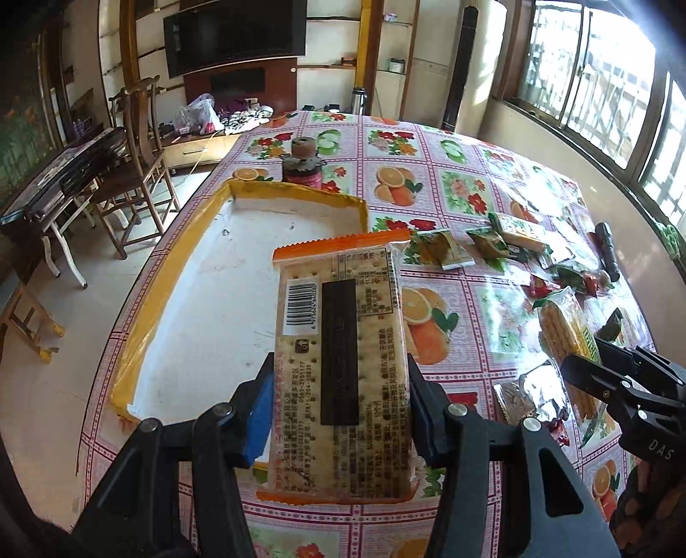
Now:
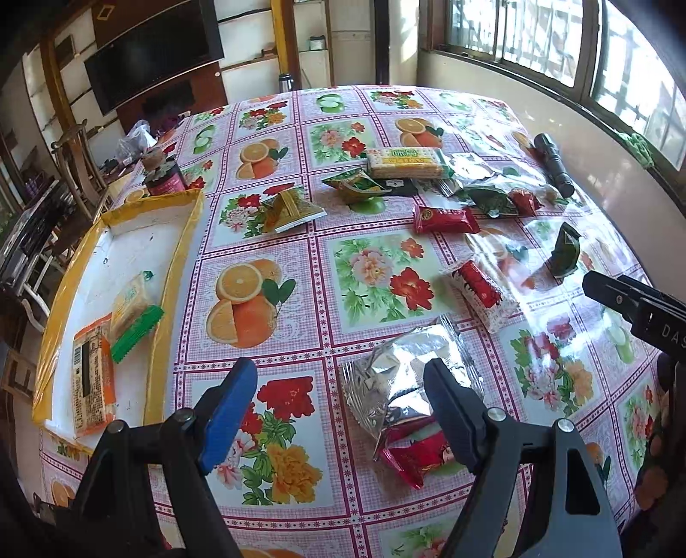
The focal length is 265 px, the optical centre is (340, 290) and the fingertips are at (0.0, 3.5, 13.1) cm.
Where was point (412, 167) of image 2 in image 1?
[528, 240]
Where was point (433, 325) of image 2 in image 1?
[545, 365]
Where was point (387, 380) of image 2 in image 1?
[532, 398]
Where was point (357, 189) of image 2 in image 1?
[497, 250]
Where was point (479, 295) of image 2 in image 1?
[565, 349]
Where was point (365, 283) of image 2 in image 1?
[503, 327]
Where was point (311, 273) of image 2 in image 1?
[469, 311]
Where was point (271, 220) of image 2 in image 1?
[427, 254]
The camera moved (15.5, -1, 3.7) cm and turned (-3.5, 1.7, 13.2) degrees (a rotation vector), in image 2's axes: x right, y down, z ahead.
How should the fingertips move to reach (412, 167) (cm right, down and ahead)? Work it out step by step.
Match in image 1: (528, 240)
Lens distortion: too large to triangulate
Depth by eye ~ 27.2 cm
Right of the camera ~ 8.3 cm
Down from the camera ~ -14.1 cm
Offset = (right, down, depth) - fingertips = (8.3, -14.1, 27.2) - (0.0, 3.5, 13.1) = (8.3, -17.6, 14.1) cm
Would the fingertips close on that exact spot? no
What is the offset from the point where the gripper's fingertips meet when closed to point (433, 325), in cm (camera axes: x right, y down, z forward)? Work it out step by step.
Match in image 1: (545, 365)
Lens distortion: too large to triangulate
Depth by eye ~ 18.6 cm
Right of the camera ~ 6.9 cm
Down from the camera ~ 2.5 cm
Offset = (right, down, depth) - fingertips = (6.9, 2.5, 18.6) - (0.0, 3.5, 13.1) = (6.9, -1.0, 5.5) cm
Would the fingertips close on that exact spot? no
